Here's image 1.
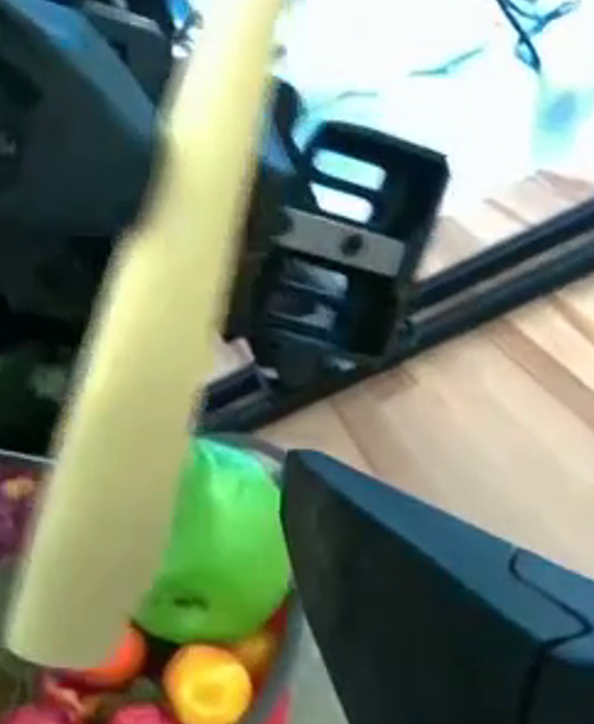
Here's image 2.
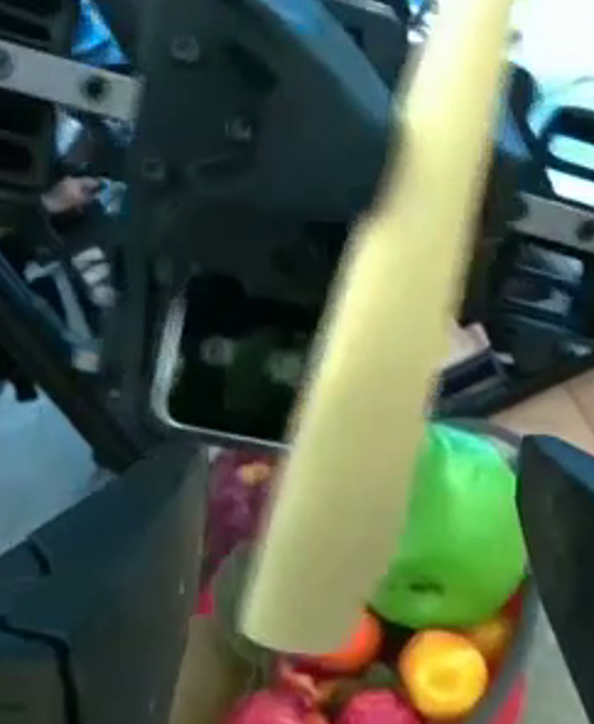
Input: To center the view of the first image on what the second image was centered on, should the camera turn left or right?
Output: left
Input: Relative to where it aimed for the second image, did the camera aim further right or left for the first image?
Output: right
